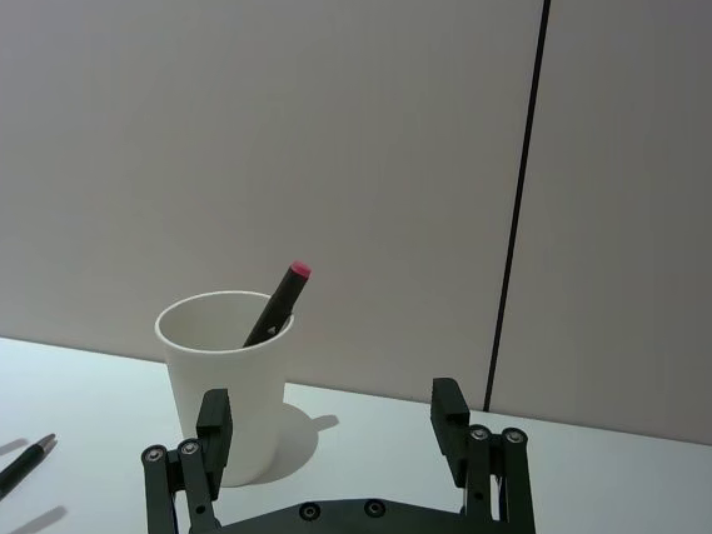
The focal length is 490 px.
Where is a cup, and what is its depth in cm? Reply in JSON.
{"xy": [204, 328], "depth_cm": 35.3}
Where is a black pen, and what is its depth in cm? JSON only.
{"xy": [1, 484], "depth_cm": 32.5}
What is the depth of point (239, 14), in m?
0.354
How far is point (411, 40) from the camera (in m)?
0.333
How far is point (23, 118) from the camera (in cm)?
42.2
